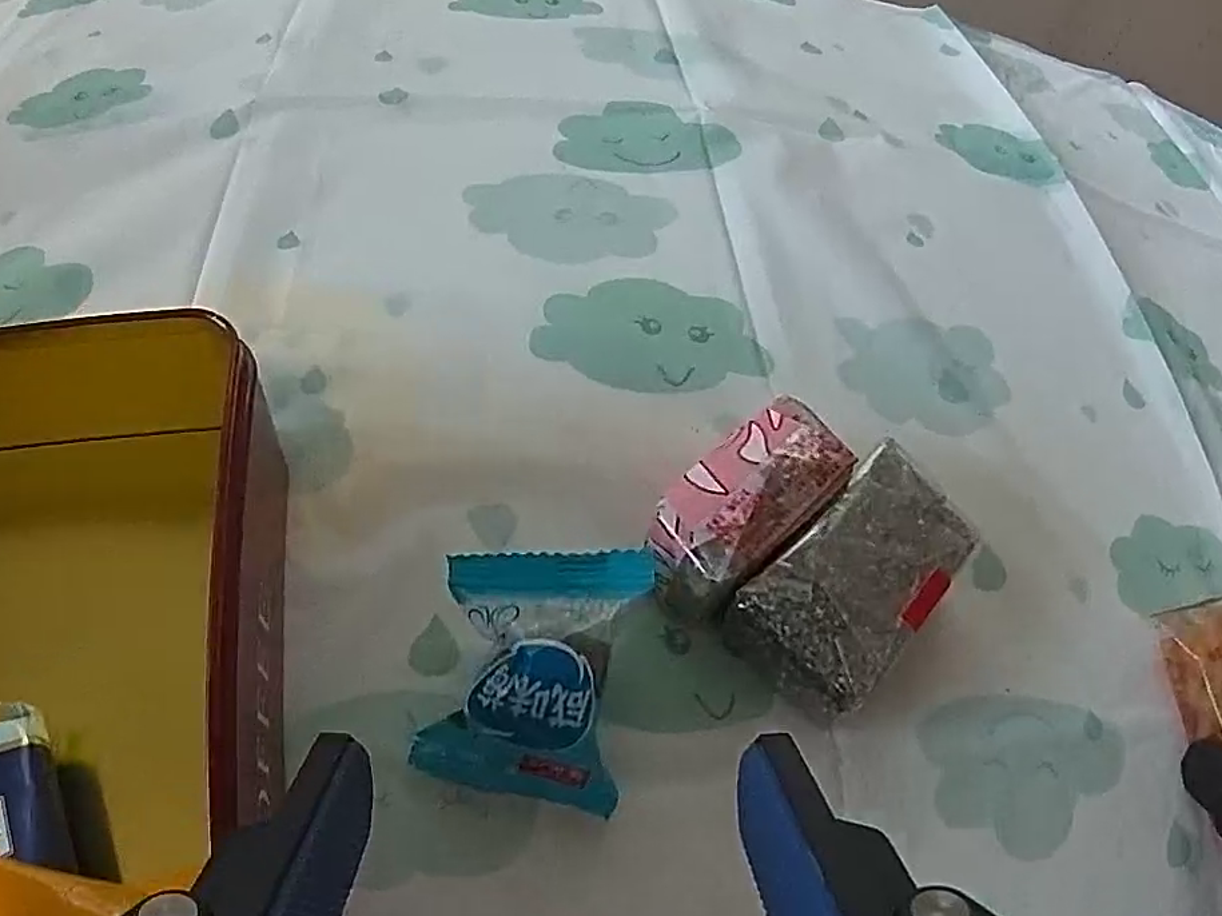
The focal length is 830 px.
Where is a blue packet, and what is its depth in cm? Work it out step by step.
Location: (546, 606)
Opposite edges: (510, 791), (558, 553)
Span in pixels = sqrt((558 - 510)**2 + (791 - 553)**2) = 243 px
Physical span ~ 5.1 cm
Distance = focal length * physical span / span in pixels = 830 * 5.1 / 243 = 17.4 cm
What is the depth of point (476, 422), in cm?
21.1
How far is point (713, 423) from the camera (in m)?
0.22
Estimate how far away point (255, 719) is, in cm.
14.3
